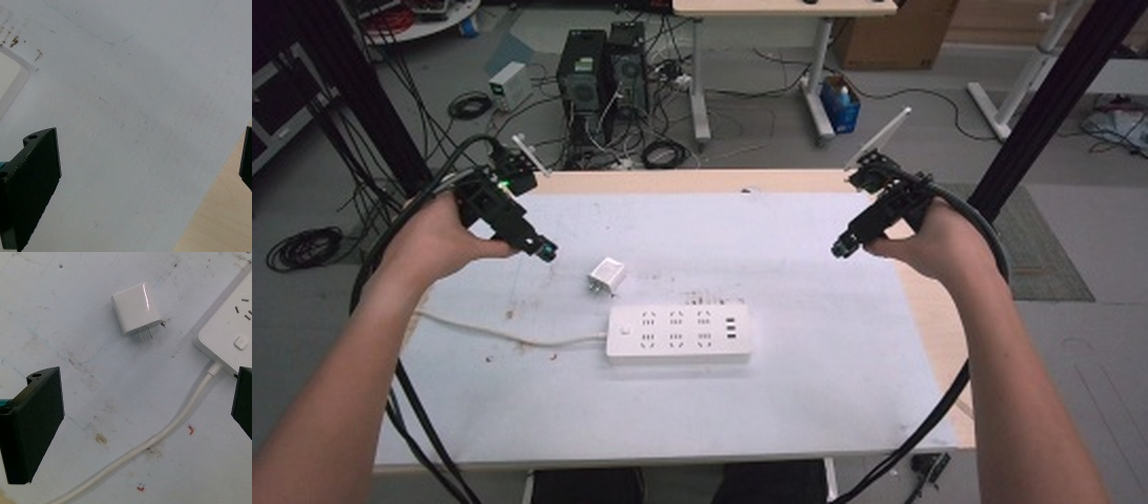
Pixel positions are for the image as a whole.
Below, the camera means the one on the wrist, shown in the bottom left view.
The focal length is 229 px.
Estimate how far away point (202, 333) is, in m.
0.253
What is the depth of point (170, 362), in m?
0.284
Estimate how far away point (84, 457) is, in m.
0.290
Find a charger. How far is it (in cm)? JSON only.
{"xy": [138, 309], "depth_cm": 25.9}
